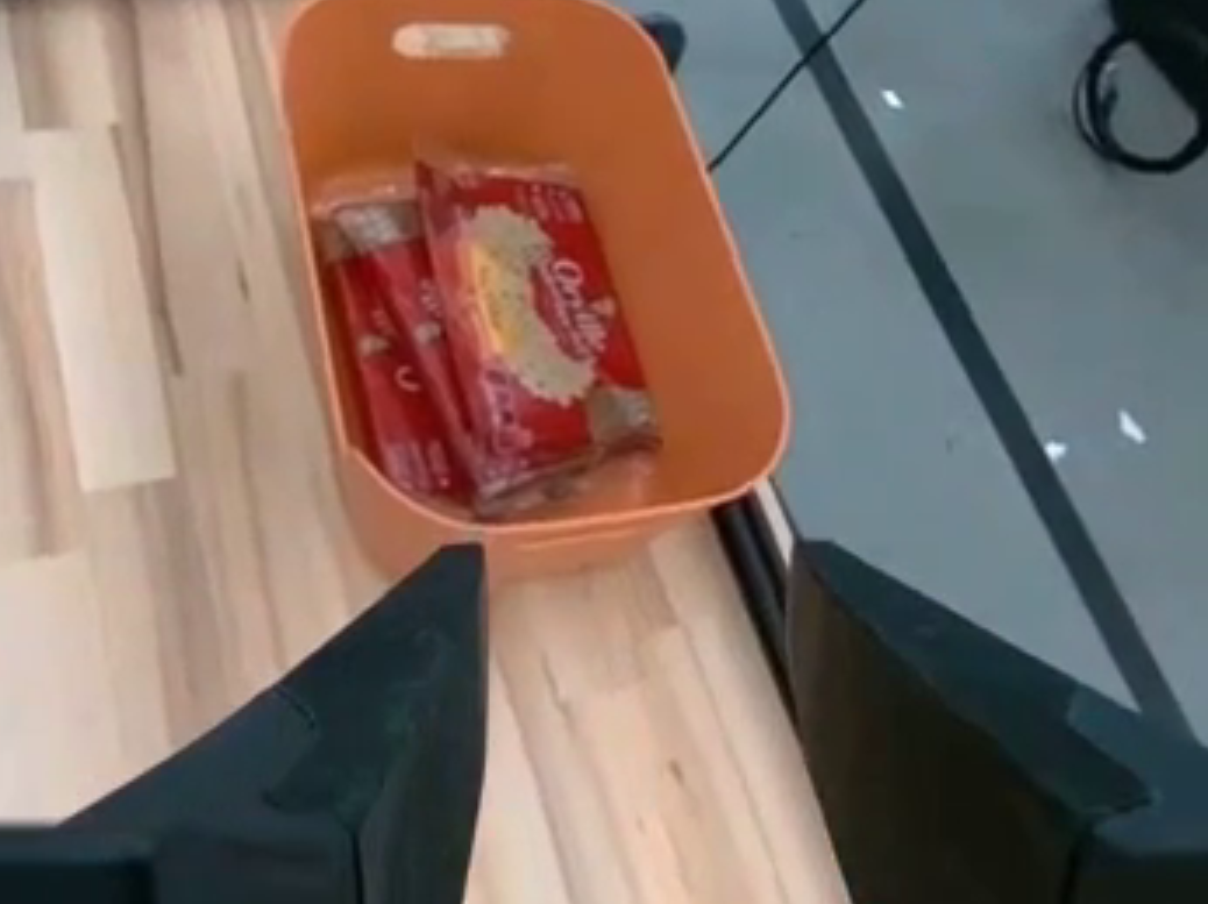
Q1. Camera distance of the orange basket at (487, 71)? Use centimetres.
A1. 59.5

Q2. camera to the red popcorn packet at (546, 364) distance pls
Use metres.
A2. 0.521

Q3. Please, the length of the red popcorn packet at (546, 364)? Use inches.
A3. 6.5

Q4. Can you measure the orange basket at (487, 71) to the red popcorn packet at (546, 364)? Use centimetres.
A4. 17.5

